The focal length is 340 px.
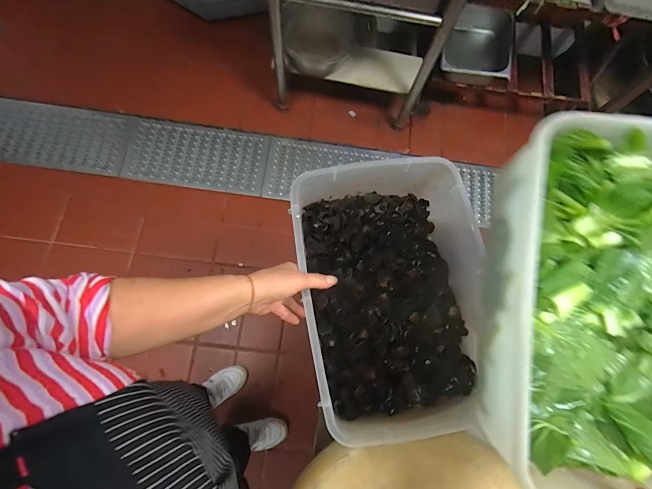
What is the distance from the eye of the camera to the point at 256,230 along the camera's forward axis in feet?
4.66

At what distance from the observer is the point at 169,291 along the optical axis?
0.36 meters

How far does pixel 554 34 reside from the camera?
154.0 centimetres

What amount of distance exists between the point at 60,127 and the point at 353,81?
116.1 cm

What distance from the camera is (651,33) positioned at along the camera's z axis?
1165mm

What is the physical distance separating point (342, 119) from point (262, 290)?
1321mm

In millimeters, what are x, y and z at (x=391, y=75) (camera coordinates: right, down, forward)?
(244, -631, 1285)

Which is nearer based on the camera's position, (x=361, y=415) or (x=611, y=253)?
(x=611, y=253)

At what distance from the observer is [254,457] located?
1099 mm

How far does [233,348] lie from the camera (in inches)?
47.36

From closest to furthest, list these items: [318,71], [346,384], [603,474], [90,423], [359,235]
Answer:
[90,423] < [603,474] < [346,384] < [359,235] < [318,71]

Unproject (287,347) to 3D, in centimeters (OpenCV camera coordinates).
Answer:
(-13.5, 36.4, 121.0)

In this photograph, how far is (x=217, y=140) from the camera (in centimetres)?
141.2

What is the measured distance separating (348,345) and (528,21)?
1.75 meters

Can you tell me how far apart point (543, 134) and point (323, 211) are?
324mm

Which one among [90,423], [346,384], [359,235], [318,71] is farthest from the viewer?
[318,71]

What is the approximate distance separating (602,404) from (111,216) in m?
1.50

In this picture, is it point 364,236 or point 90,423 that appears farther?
point 364,236

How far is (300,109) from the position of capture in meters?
1.53

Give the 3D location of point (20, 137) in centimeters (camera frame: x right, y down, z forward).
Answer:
(-116.9, -40.9, 131.8)

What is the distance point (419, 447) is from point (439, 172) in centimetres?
38.1

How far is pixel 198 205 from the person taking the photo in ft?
4.39

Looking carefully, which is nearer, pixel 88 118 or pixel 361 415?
pixel 361 415
